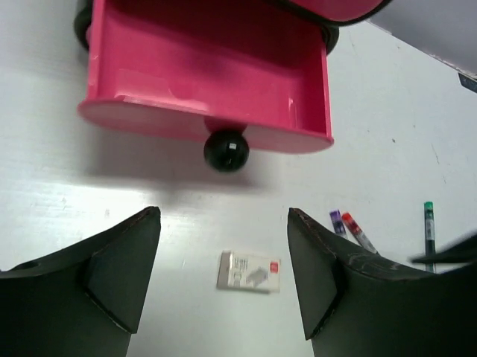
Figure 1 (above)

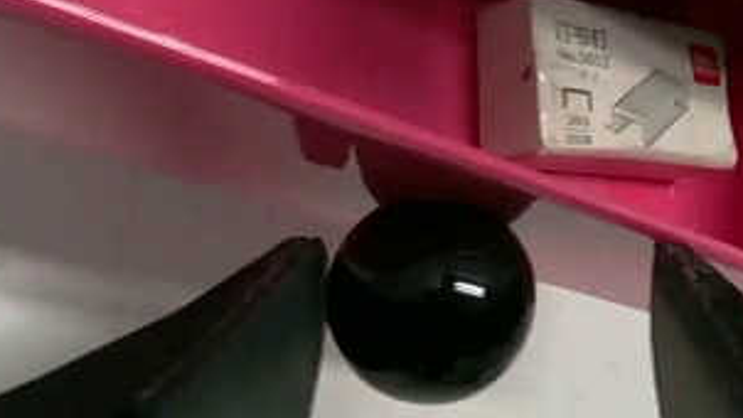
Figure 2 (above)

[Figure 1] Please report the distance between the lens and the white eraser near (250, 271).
Around 10.0 in

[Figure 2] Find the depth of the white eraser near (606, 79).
Around 7.1 in

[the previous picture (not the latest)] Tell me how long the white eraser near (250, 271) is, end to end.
Around 2.2 in

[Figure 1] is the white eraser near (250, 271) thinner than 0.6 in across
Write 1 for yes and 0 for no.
0

